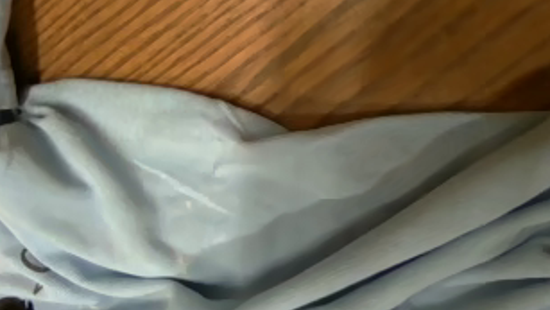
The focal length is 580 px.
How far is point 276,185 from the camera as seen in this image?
221mm

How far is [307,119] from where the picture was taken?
8.28 inches

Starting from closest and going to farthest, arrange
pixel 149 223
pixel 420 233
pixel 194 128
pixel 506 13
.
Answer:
pixel 506 13
pixel 420 233
pixel 194 128
pixel 149 223

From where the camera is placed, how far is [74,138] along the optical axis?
232 millimetres

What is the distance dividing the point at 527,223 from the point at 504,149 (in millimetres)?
28

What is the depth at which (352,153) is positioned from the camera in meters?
0.208

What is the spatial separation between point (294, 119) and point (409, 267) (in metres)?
0.067

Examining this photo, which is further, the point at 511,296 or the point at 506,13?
the point at 511,296

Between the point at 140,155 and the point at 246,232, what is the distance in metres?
0.051

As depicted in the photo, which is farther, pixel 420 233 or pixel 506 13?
pixel 420 233

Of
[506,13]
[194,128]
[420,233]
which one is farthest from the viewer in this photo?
[194,128]

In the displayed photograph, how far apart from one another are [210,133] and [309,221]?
5.0 cm

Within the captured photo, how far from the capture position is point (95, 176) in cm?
23.7

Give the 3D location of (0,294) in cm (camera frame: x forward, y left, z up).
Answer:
(27.8, 12.6, -6.4)

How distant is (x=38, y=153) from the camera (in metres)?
0.228

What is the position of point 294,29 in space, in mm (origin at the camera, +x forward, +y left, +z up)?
(199, -7, 44)

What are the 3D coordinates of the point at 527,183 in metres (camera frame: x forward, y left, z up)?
(0.187, -0.083, -0.009)

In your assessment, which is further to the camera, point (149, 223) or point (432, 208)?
point (149, 223)

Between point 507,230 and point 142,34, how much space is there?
0.148 m

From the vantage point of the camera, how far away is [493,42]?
0.184m

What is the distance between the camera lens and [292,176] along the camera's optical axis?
0.218 meters

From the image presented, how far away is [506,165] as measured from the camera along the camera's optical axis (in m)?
0.188

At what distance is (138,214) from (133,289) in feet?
0.115
